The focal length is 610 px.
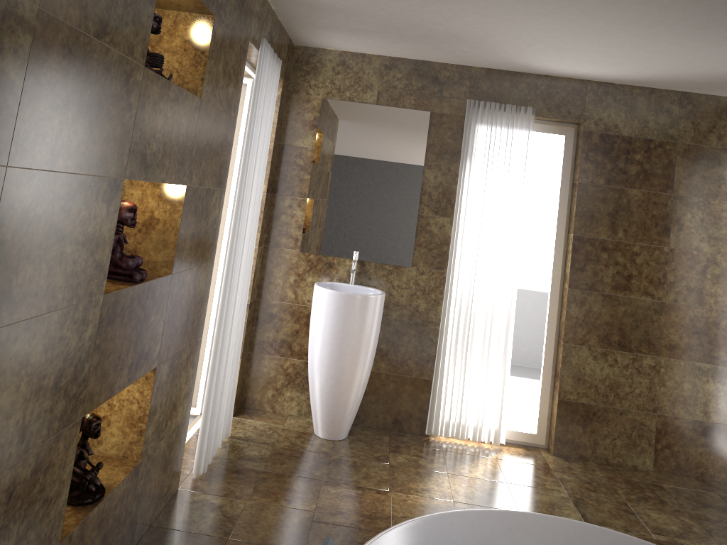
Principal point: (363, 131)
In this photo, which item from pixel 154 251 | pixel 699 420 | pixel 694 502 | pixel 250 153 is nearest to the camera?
pixel 154 251

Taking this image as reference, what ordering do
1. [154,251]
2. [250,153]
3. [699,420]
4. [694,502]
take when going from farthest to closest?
[699,420], [694,502], [250,153], [154,251]

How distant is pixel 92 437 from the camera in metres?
2.07

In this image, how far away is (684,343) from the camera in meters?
4.02

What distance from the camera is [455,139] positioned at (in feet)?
13.9

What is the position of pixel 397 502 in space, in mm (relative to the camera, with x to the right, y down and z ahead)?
(157, 1696, 2802)

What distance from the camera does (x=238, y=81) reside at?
3.06 metres

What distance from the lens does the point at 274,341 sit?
4.14m

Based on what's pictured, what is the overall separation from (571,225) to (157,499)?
2.95 m

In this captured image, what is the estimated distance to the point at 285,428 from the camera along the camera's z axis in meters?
3.84

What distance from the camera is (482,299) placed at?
4.08 metres

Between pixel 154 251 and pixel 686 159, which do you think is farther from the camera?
pixel 686 159

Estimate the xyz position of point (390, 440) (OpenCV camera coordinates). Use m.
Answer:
(0.17, 1.95, 3.87)

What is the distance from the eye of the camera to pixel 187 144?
2.42 m

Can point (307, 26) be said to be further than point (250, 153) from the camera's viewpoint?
Yes

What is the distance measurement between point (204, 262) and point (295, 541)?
48.8 inches

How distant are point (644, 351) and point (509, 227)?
1.18 m

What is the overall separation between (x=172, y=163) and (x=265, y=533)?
1.67 meters

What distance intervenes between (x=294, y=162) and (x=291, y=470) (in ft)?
6.19

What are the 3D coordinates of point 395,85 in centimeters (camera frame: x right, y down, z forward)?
(22, -32, 431)

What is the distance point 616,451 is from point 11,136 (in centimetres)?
411

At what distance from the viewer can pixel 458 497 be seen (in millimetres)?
3211

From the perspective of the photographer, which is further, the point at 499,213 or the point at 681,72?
the point at 499,213
